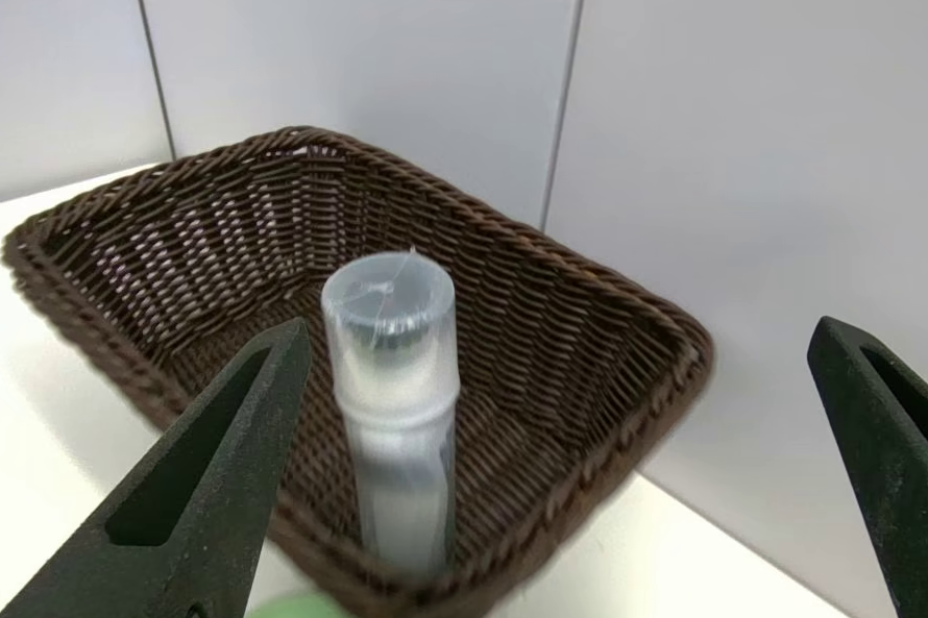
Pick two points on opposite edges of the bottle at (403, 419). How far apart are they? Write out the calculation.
Physical size ≈ 3.5 cm
Opposite edges: (344, 426), (455, 414)
Apparent size = √((455 − 344)² + (426 − 414)²) = 112 px
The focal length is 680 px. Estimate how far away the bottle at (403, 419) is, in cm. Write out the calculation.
Depth = focal length × physical size ÷ apparent size = 680 × 3.5 ÷ 112 = 21.2 cm
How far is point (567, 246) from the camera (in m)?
0.339
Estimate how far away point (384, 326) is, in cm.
18.8
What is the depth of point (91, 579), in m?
0.069
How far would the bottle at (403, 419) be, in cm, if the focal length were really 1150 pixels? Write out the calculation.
Depth = focal length × physical size ÷ apparent size = 1150 × 3.5 ÷ 112 = 35.9 cm
